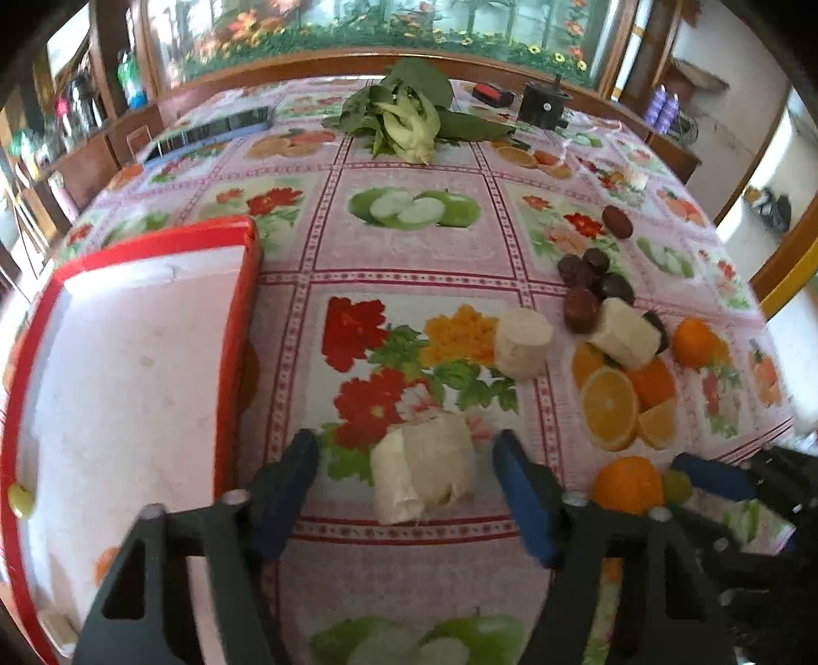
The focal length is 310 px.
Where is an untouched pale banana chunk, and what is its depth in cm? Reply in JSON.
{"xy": [421, 475], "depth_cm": 9.7}
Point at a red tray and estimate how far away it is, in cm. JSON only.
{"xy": [240, 306], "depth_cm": 11.5}
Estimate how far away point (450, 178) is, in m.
0.213
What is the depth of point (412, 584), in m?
0.096
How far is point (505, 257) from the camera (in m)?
0.176
